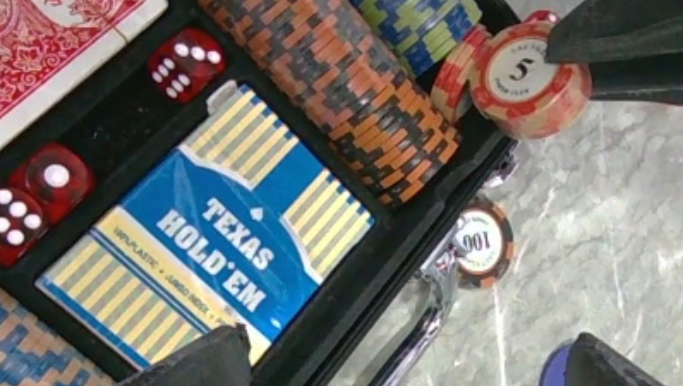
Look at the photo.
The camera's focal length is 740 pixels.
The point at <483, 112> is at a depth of 27 cm.
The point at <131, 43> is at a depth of 25 cm.
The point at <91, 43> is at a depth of 24 cm.
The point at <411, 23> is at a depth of 27 cm.
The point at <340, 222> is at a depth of 26 cm.
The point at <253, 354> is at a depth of 24 cm.
